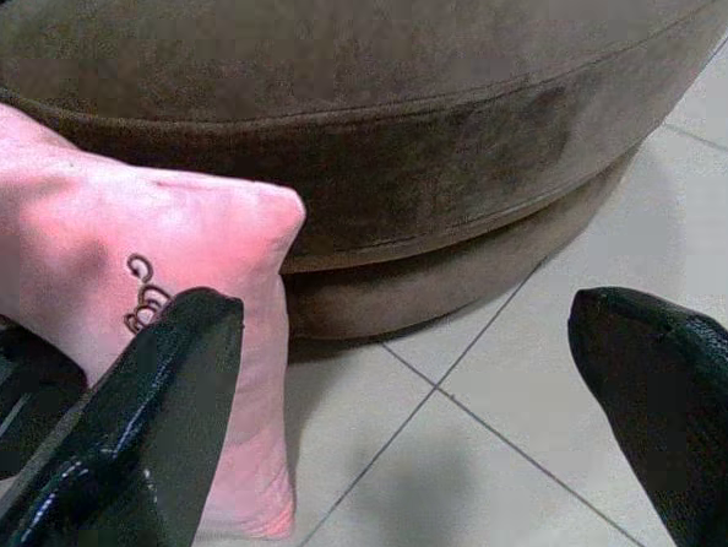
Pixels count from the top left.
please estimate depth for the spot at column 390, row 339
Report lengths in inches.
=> 21.7 in
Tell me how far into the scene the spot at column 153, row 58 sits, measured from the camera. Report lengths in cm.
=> 25.5 cm
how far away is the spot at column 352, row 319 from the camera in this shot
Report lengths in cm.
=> 46.3 cm
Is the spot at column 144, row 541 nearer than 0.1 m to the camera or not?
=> yes
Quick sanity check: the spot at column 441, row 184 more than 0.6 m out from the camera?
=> no
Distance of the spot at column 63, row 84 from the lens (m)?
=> 0.267 m
